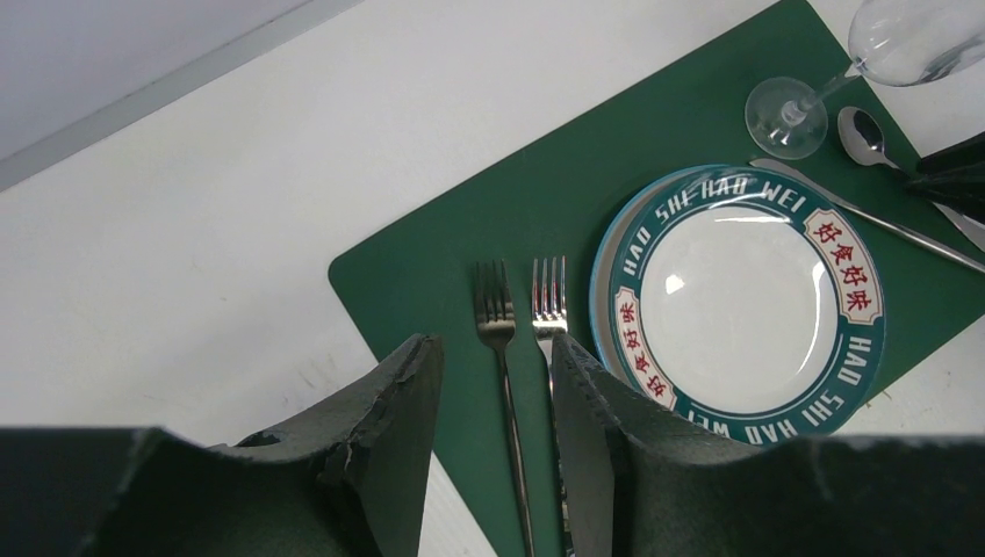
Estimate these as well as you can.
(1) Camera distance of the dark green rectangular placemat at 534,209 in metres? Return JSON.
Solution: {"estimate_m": 0.367}
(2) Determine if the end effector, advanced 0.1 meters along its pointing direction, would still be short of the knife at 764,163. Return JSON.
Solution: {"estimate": true}
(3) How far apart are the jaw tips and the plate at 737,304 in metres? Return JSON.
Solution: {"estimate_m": 0.276}
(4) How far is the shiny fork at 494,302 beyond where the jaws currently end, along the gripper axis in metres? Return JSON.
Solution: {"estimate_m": 0.151}
